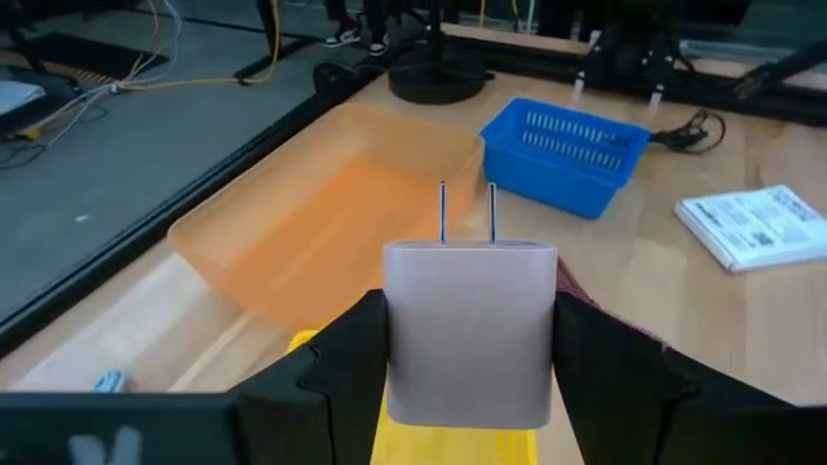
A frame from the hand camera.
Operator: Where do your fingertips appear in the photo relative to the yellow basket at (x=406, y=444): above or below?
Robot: Above
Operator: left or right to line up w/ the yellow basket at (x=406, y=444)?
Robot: Left
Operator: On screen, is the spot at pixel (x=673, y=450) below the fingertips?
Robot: Yes
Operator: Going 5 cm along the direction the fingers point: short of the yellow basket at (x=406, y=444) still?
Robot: Yes
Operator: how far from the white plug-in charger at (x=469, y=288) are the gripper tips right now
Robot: 1.3 cm
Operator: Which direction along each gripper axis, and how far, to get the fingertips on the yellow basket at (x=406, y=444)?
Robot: Left 1.8 cm, down 16.9 cm, forward 11.6 cm
